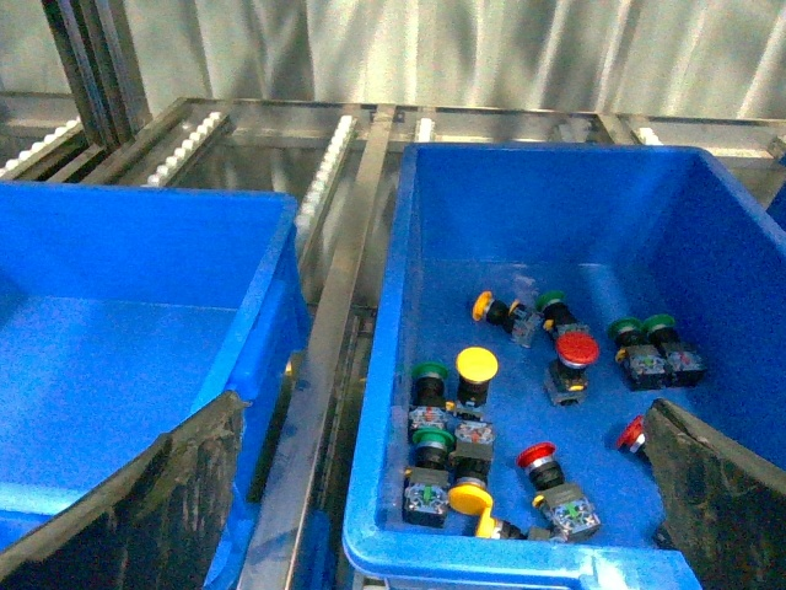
The red button seen at [537, 456] sits 14 inches from the gripper's fingertips.
The fingertips would draw level with the yellow button seen at [478, 364] after a forward move of 11 inches.
